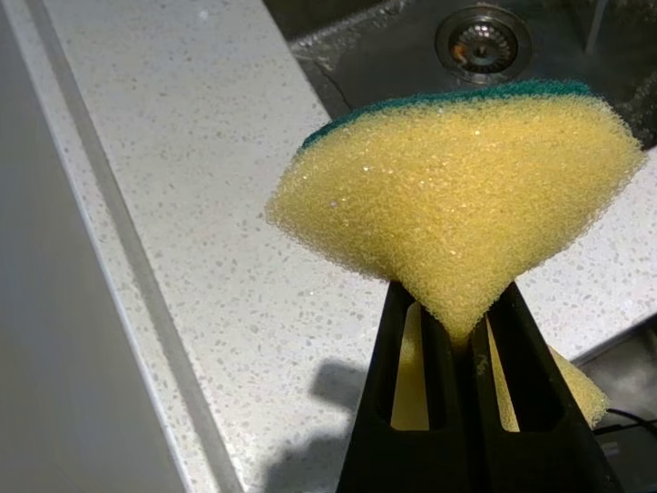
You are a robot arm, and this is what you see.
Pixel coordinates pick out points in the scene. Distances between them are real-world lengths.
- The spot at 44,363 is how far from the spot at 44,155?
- 16.1 cm.
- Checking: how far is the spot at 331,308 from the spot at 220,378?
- 7.7 cm.
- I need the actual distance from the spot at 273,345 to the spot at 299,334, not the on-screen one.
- 1.7 cm.
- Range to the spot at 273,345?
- 36.0 cm.
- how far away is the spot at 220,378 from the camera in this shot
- 35.7 cm.
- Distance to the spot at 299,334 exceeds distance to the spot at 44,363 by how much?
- 12.9 cm.
